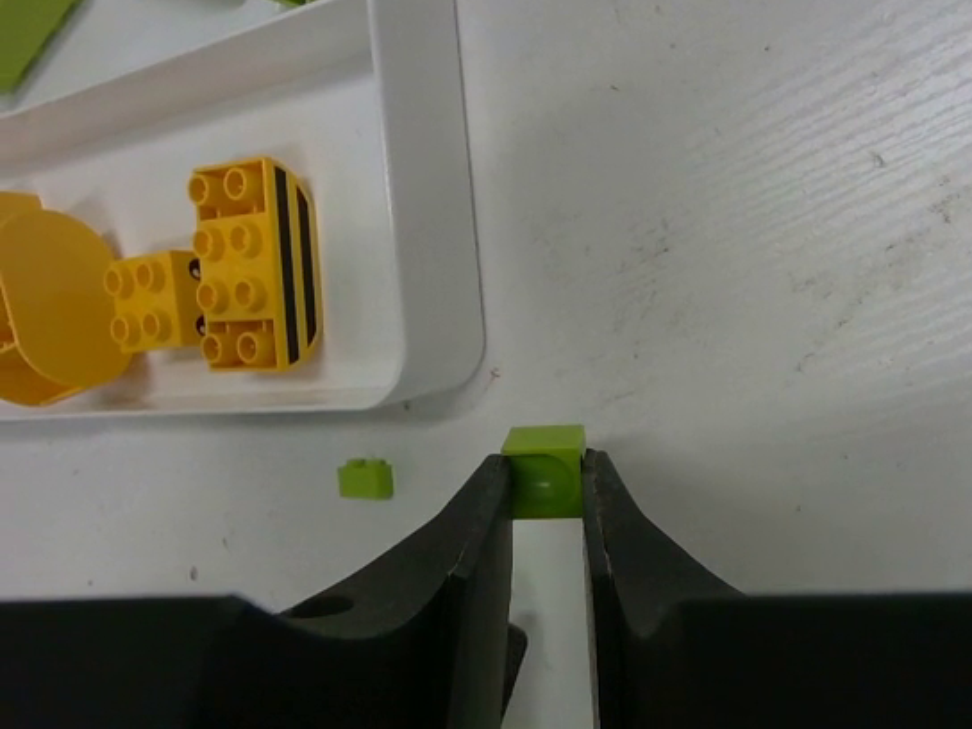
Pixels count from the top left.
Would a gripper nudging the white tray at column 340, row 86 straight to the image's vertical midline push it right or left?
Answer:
right
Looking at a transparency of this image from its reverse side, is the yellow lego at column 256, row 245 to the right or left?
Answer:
right
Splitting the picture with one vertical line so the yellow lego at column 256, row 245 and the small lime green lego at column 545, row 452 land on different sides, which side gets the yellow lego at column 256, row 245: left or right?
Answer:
left
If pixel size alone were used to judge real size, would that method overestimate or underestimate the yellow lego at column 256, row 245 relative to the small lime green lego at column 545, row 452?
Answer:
underestimate
